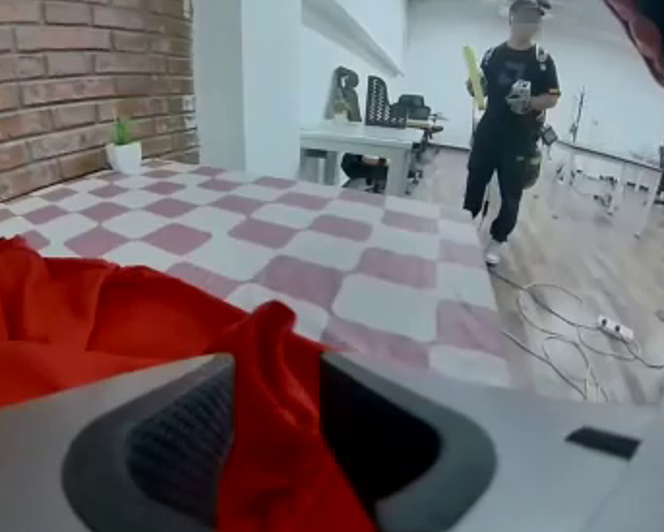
Work out how much farther the spot at (x=488, y=29) lies from the camera than the spot at (x=90, y=151) does.
About 3576 millimeters further away.

Between the spot at (x=88, y=285) and the spot at (x=39, y=159), how far is it?
506 millimeters or so.

Guess how far the spot at (x=190, y=76) is from the lens.
728 millimeters.

Tell me how far into the scene the spot at (x=39, y=159) sits, measured from the camera.
Roughly 397 millimeters.

Find the distance between the spot at (x=88, y=285) and the camera.
195 millimeters or so.

In terms of distance from the camera, does the spot at (x=539, y=238) exceed the spot at (x=24, y=200)? Write 1 for yes and 0 for no.
1

The spot at (x=488, y=29) to the spot at (x=24, y=200), how far?
Around 6531 millimeters.

